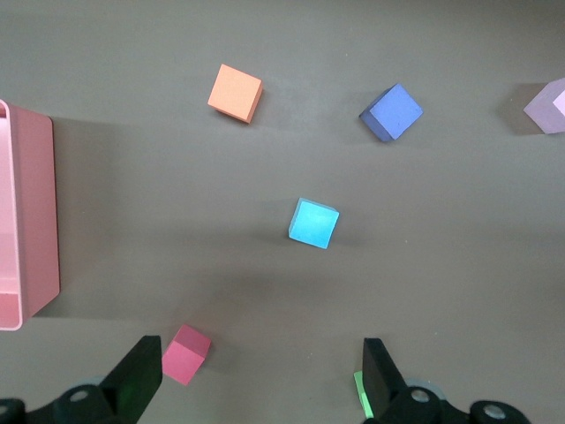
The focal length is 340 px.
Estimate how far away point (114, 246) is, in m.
0.579
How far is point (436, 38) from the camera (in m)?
0.541
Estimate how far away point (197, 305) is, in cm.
60.0
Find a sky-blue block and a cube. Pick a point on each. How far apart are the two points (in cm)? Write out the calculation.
Sky-blue block: at (312, 224), depth: about 52.2 cm
Cube: at (187, 351), depth: about 55.4 cm
Difference across the image: about 28.8 cm
Depth difference = 55.4 - 52.2 = 3.2 cm
Straight-line distance = sqrt(difference across the image^2 + depth difference^2) = sqrt(28.8^2 + 3.2^2) = 29.0 cm
